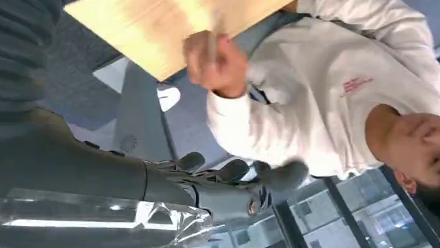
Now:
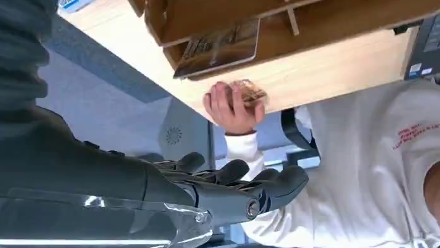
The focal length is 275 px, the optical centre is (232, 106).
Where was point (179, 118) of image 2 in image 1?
[130, 124]
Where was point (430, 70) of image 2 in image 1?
out of view
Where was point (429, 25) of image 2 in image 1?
out of view
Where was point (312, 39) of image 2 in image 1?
out of view
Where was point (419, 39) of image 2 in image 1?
out of view
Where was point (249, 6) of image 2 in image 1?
out of view
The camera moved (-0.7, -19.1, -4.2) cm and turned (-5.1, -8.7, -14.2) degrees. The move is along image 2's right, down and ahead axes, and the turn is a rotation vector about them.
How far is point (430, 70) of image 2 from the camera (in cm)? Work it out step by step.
Same point in image 1: out of view, so can't triangulate
Estimated depth ≈ 50.4 cm
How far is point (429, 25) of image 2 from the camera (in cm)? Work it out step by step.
Same point in image 1: out of view, so can't triangulate
Estimated depth ≈ 38.8 cm
